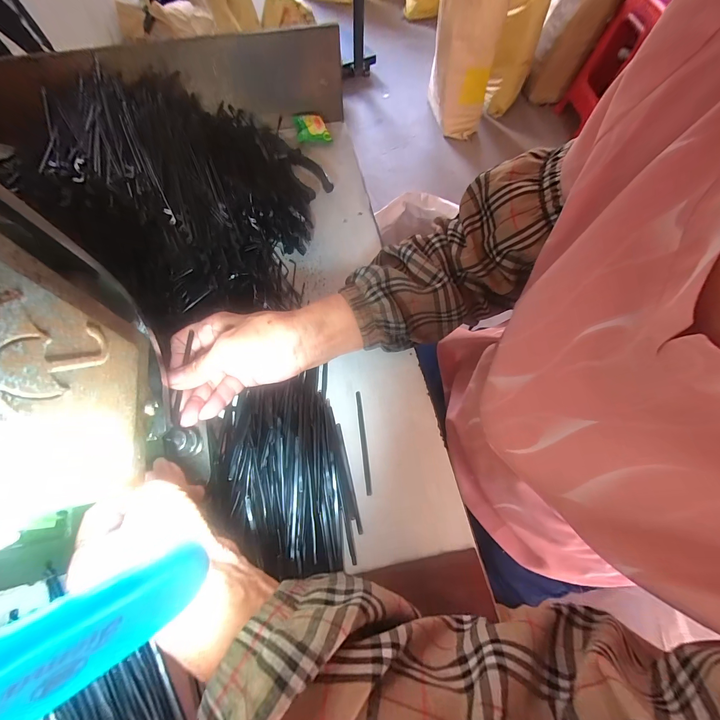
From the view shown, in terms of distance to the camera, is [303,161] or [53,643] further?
[303,161]

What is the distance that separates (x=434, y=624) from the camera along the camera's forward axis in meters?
0.183

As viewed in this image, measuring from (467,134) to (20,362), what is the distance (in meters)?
2.194

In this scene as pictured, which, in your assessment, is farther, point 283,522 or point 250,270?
point 250,270

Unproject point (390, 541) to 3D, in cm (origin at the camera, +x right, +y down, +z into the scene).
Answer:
(2.7, 16.0, 26.9)

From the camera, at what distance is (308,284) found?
1.227 ft

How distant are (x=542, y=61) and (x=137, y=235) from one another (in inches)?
102.54

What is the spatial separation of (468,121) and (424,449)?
80.07 inches

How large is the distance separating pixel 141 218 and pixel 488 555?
0.542 metres

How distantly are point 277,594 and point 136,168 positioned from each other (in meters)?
0.430

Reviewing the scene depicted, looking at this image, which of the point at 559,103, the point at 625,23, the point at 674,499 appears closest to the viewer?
the point at 674,499

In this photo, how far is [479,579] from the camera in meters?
0.257

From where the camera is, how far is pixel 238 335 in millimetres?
252

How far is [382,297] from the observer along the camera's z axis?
0.278 m

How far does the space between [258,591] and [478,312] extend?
309 mm

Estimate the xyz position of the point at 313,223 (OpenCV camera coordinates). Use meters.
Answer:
(-0.061, -0.179, 0.401)

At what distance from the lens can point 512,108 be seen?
5.865ft

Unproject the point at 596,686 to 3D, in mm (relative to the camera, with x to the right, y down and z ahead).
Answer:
(110, 151, 141)

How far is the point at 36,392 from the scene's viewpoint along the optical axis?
10.4cm

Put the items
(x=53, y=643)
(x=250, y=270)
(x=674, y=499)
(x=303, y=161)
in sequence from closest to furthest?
1. (x=53, y=643)
2. (x=674, y=499)
3. (x=250, y=270)
4. (x=303, y=161)

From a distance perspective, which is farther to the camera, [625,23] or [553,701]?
[625,23]

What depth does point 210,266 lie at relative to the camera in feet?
1.124

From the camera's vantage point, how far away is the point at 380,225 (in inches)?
30.72
